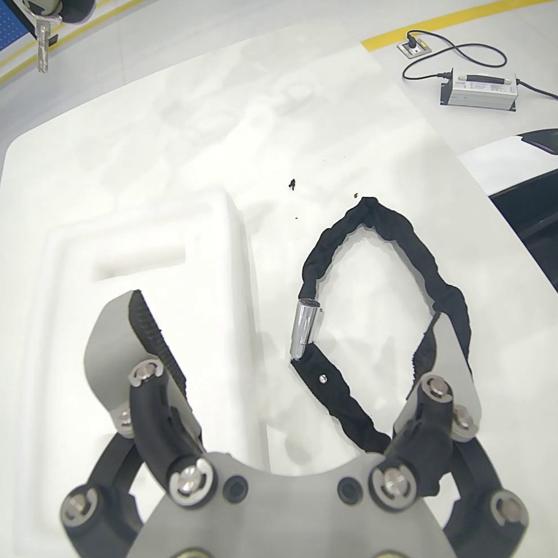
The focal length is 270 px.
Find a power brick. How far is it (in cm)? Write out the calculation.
Position in the image: (480, 91)
Edges: (441, 87), (517, 94)
Apparent size = sqrt((517 - 441)^2 + (94 - 87)^2) = 76 px
Actual size ≈ 27.4 cm
Distance = focal length * actual size / apparent size = 270 * 27.4 / 76 = 97.3 cm
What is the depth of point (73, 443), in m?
0.213
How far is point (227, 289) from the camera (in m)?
0.239
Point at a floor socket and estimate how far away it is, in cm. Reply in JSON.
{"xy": [416, 51], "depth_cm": 111.7}
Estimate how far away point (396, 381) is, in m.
0.225
